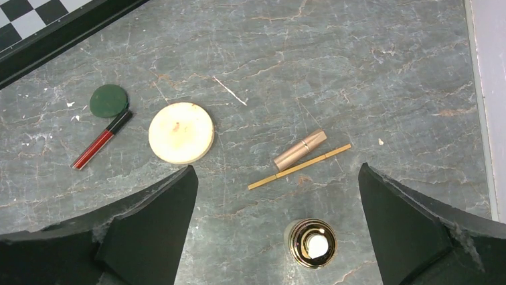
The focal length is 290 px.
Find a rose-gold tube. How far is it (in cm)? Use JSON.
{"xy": [304, 147], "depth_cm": 38.9}
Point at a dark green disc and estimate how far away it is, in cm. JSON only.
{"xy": [109, 98], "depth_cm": 41.4}
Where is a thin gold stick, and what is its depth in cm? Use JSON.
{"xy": [343, 148], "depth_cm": 40.5}
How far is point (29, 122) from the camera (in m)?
0.407
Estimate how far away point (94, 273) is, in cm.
6.7
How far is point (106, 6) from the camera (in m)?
0.429
